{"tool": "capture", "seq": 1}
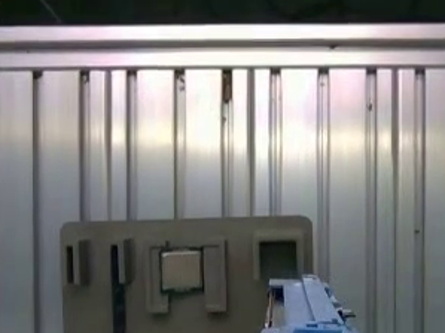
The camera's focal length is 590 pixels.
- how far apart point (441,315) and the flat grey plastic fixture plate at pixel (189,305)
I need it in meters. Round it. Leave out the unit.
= 0.21
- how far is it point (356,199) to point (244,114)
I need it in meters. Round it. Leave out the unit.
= 0.12
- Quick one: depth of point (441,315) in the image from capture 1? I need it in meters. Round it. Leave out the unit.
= 0.47
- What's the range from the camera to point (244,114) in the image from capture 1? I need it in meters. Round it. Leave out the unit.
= 0.50
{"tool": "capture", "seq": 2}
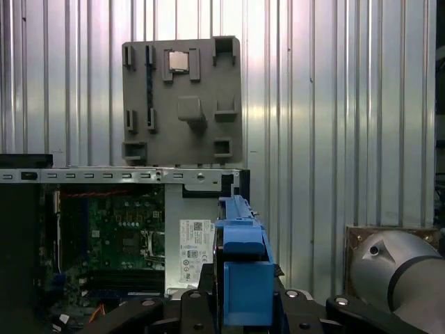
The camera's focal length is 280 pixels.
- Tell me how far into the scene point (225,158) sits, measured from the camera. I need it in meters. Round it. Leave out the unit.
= 0.48
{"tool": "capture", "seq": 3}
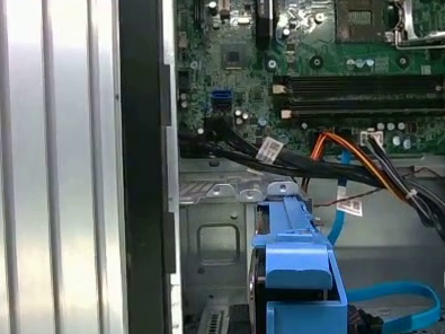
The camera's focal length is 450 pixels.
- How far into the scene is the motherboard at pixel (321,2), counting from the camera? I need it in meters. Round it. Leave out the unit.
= 0.37
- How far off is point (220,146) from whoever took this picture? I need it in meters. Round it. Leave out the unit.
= 0.34
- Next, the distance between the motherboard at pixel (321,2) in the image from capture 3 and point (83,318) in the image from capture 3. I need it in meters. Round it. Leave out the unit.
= 0.35
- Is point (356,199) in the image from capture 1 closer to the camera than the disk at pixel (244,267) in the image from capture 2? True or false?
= False.
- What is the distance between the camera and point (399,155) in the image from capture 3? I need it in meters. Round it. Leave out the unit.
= 0.38
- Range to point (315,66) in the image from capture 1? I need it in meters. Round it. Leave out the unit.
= 0.49
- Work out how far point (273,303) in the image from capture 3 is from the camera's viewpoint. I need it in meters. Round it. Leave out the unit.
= 0.12
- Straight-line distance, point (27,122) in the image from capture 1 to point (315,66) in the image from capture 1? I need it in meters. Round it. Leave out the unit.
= 0.25
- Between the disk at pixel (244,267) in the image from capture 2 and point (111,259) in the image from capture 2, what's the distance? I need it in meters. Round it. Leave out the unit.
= 0.43
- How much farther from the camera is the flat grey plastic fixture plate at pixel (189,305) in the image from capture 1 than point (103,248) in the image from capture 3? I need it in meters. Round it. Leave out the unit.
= 0.07
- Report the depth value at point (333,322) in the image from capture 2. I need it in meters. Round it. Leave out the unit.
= 0.11
